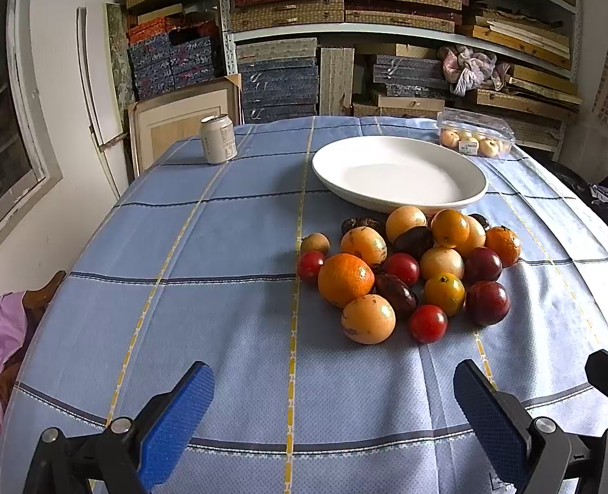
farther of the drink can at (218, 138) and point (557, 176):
point (557, 176)
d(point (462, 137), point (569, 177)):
120.5 centimetres
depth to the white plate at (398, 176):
43.3 centimetres
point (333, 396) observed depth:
19.0 centimetres
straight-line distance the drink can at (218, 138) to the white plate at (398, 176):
32.9 centimetres
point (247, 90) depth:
134.7 centimetres
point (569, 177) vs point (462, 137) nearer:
point (462, 137)
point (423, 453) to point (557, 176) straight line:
161.2 centimetres
